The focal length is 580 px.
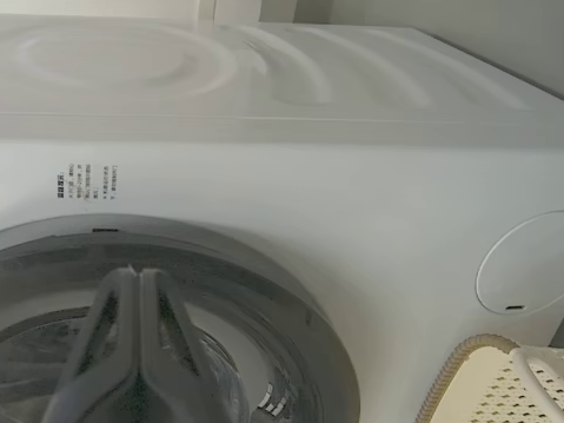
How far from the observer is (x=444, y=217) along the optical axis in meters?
0.492

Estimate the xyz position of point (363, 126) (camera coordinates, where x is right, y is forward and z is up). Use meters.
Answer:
(0.059, 0.472, 0.065)

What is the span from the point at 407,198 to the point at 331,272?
0.272 ft

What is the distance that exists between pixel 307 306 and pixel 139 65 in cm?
27.0

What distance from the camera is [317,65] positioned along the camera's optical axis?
1.958 feet

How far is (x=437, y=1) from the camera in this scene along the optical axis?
81.0 cm

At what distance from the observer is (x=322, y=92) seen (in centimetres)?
52.8

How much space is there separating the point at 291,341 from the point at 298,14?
2.506ft

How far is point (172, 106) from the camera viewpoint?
0.454 meters

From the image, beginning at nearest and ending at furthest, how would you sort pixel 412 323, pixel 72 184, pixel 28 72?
pixel 72 184, pixel 28 72, pixel 412 323

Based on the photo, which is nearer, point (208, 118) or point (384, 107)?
point (208, 118)

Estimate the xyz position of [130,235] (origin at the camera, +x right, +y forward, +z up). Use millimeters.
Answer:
(-106, 398, -17)

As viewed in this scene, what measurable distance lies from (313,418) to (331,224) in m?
0.173

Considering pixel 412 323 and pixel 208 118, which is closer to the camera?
pixel 208 118

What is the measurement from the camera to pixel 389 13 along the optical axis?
36.16 inches

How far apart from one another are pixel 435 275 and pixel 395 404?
0.154m

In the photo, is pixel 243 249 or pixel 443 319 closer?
pixel 243 249

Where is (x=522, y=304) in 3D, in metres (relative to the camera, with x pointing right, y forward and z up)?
(0.197, 0.563, -0.079)

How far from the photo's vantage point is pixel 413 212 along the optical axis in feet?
1.583

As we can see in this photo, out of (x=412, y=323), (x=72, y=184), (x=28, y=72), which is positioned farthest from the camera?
(x=412, y=323)

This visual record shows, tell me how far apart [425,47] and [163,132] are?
403 millimetres

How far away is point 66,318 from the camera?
429mm

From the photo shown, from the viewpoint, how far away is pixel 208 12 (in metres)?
1.123
